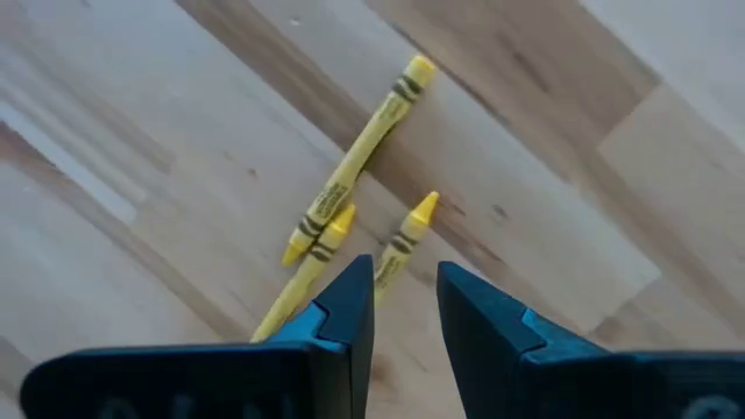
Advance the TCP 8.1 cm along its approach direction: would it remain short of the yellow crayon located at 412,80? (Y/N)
N
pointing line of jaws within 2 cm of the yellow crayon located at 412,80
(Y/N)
N
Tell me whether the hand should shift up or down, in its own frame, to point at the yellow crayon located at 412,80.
up
